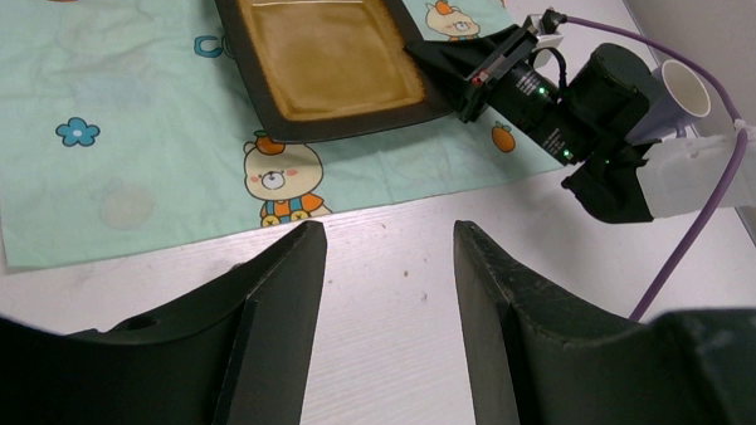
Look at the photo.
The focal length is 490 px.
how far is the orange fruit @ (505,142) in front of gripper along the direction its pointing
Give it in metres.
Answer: 0.30
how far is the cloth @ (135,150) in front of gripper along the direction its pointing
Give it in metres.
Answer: 0.17
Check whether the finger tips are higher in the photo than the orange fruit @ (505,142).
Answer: no
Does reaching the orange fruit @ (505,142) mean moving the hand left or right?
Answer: right
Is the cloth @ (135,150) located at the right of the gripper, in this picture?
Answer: no
